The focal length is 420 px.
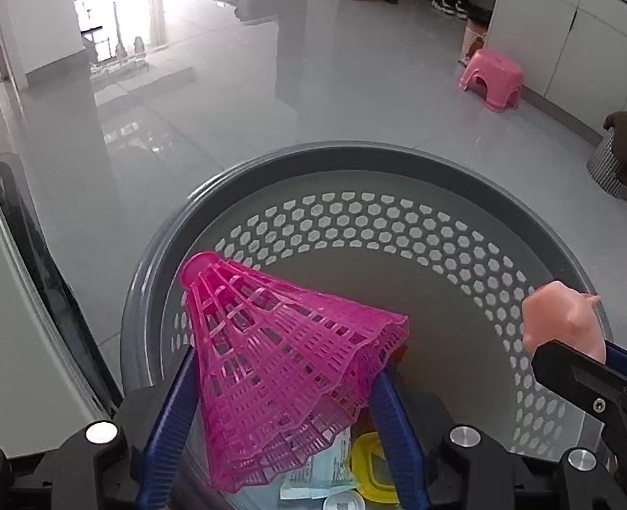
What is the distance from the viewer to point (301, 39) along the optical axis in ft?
7.050

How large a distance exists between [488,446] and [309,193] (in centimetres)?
21.9

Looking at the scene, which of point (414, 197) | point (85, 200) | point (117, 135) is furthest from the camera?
point (117, 135)

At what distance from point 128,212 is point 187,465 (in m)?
1.197

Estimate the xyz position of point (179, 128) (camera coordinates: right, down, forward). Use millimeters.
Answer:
(-510, -487, 1484)

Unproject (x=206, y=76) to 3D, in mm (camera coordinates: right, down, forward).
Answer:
(-492, -840, 1775)

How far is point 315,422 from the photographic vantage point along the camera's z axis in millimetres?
114

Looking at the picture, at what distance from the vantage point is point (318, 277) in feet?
1.044

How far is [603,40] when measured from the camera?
1.434 metres

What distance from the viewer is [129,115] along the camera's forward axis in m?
1.526

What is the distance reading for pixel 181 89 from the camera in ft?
5.514

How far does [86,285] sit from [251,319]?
1.063 meters

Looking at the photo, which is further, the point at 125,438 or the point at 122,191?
the point at 122,191

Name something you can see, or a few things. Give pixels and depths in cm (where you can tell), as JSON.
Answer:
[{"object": "pink mesh shuttlecock", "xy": [284, 367]}, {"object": "pink stool", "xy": [490, 76], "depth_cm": 178.7}, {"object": "grey perforated basket", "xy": [419, 232], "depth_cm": 30.0}]

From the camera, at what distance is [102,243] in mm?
1094

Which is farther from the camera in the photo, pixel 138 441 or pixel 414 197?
pixel 414 197

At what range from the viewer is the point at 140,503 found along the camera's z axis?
60mm

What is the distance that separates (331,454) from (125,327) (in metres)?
0.250
